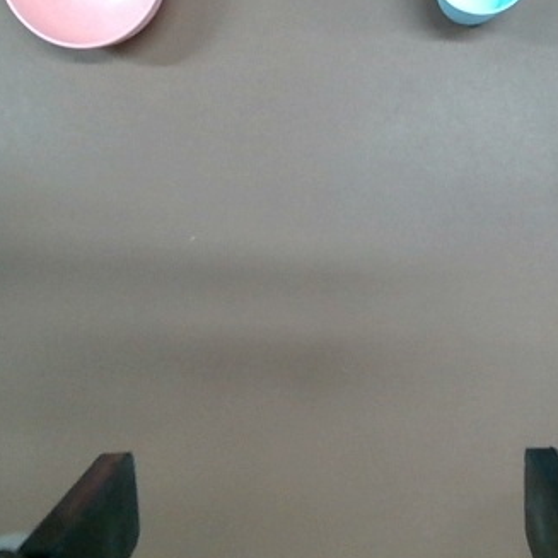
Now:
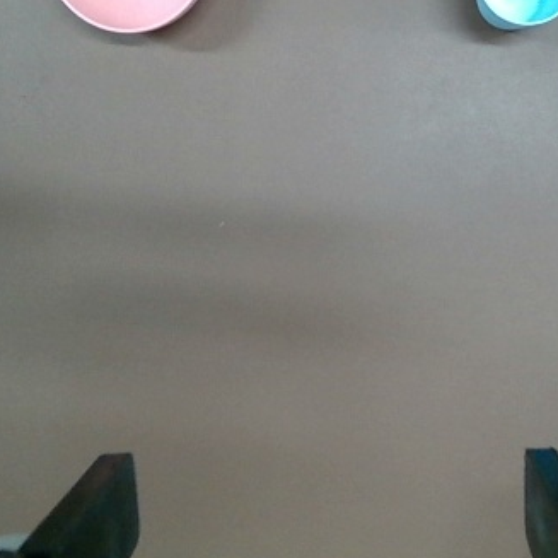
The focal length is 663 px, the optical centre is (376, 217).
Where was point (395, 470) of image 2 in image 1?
[384, 484]
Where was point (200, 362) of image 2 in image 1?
[178, 382]
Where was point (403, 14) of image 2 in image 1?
[364, 16]
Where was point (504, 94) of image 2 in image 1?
[471, 90]
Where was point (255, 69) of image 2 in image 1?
[218, 79]
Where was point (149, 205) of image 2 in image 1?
[118, 223]
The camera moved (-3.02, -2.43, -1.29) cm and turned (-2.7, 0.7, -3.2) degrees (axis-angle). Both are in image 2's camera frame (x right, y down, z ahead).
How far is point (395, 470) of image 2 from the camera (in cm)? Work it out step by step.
In image 1: (384, 484)
Lens distortion: small
With the camera's turn undone = (384, 484) rotated by (2.7, -0.7, 3.2) degrees = (362, 448)
Disparity in x = 362 - 395 = -33 px
Pixels from centre = 362 - 376 = -14 px
Depth = (focal length * move right - pixels from centre * move ahead) / disparity = (663 * (-3.02) - (-14) * (-1.29)) / (-33) = (-2002.26 - 18.06) / (-33) = -2020.32 / (-33) = 61.2 cm
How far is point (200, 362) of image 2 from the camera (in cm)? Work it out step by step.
In image 1: (178, 382)
Lens distortion: small
With the camera's turn undone = (178, 382) rotated by (2.7, -0.7, 3.2) degrees = (163, 338)
Disparity in x = 163 - 200 = -37 px
Pixels from centre = 163 - 376 = -213 px
Depth = (focal length * move right - pixels from centre * move ahead) / disparity = (663 * (-3.02) - (-213) * (-1.29)) / (-37) = (-2002.26 - 274.77) / (-37) = -2277.03 / (-37) = 61.5 cm
